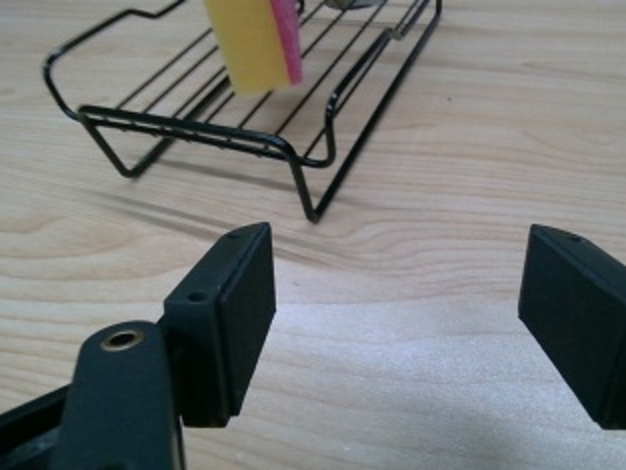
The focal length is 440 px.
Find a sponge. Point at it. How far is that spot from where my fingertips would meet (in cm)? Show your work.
Where the fingertips would meet: pixel (397, 265), depth ≈ 11.2 cm
Sponge: pixel (257, 25), depth ≈ 17.1 cm
Ahead = object depth - fingertip depth = 17.1 - 11.2 = 5.9 cm
Right of the fingertips ≈ -5.1 cm
Down from the fingertips ≈ -9.1 cm
Total distance = √(ahead² + right² + down²) = √(5.9² + (-5.1)² + (-9.1)²) = 12.0 cm
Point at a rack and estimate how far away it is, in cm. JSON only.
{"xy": [183, 105], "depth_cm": 26.2}
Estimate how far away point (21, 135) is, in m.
0.265
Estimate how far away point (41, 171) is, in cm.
23.8
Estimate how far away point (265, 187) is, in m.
0.207
